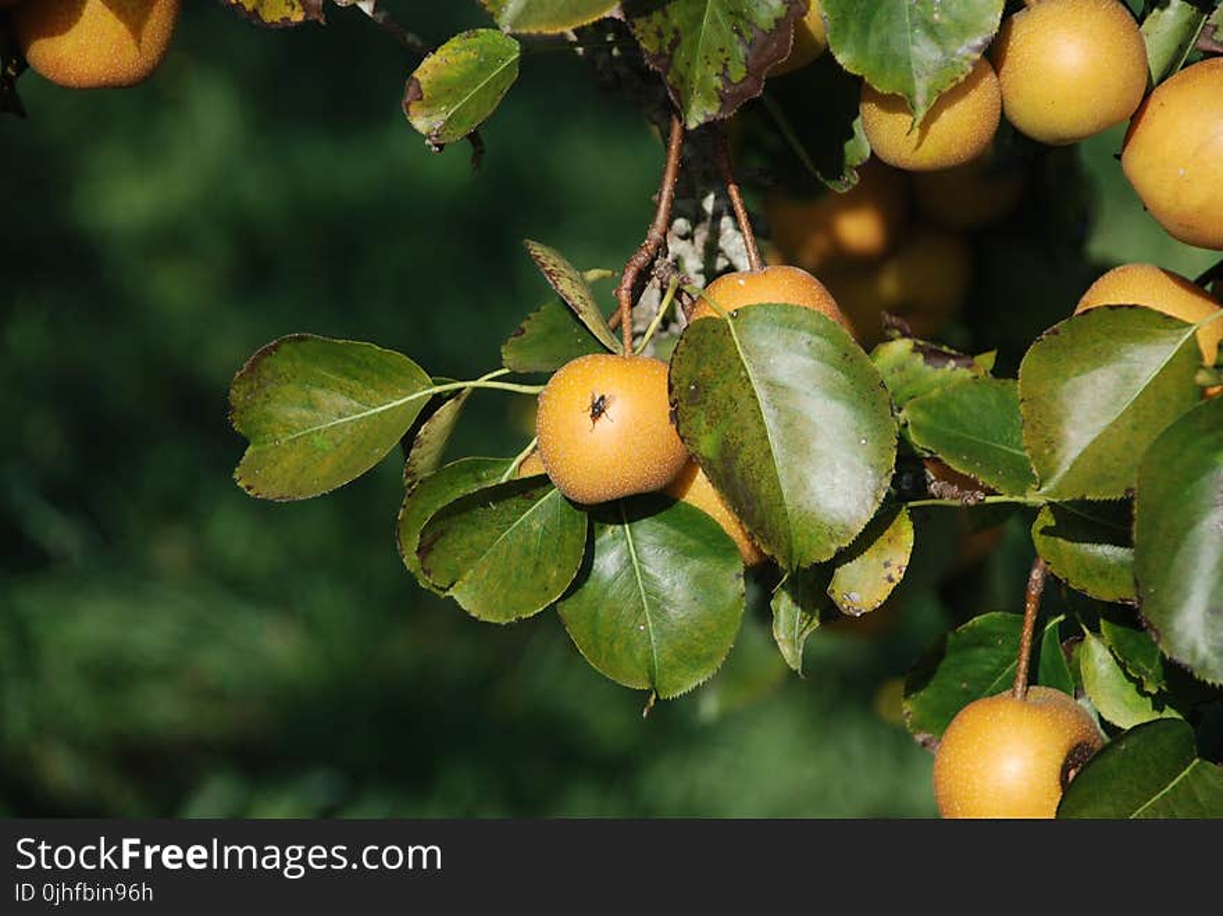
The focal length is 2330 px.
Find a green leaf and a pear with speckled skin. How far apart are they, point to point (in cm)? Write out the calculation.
Green leaf: pixel (787, 427), depth: about 79.0 cm
Pear with speckled skin: pixel (1012, 755), depth: about 83.7 cm
Difference across the image: about 14.5 cm
Depth difference = 83.7 - 79.0 = 4.7 cm
Total distance = sqrt(difference across the image^2 + depth difference^2) = sqrt(14.5^2 + 4.7^2) = 15.2 cm
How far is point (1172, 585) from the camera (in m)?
0.746
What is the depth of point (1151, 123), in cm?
83.8
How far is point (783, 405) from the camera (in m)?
0.794
